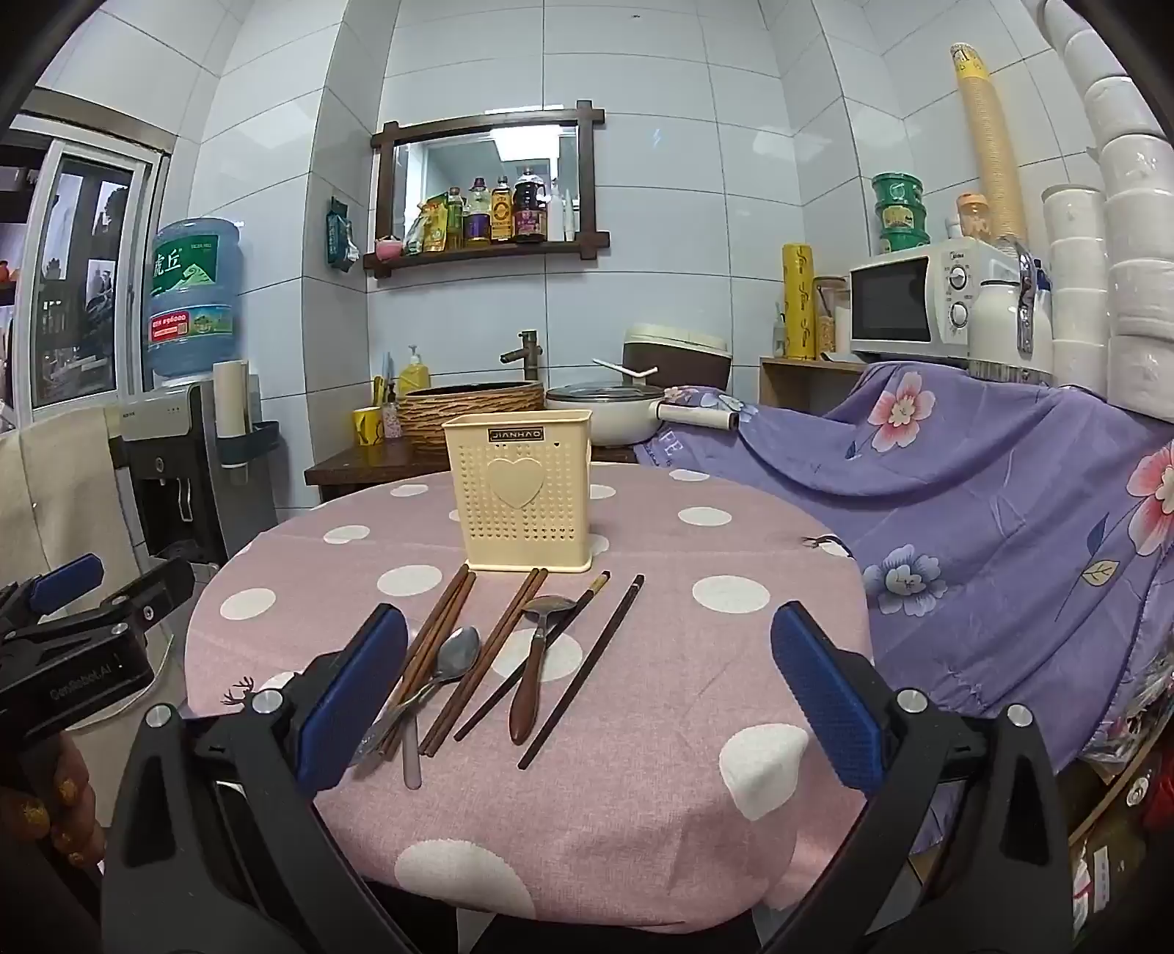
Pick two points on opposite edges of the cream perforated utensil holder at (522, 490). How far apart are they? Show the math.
True span ≈ 13.3 cm
Opposite edges: (455, 493), (588, 490)
Apparent span = √((588 - 455)² + (493 - 490)²) = 133 px
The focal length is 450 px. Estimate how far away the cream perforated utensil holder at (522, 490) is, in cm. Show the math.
Distance from the camera = focal length · true span / apparent span = 450 · 13.3 / 133 = 45.0 cm
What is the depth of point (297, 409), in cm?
96.5
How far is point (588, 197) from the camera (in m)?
1.21
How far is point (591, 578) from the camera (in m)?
0.43
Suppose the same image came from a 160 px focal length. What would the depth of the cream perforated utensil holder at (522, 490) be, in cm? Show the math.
Distance from the camera = focal length · true span / apparent span = 160 · 13.3 / 133 = 16.0 cm
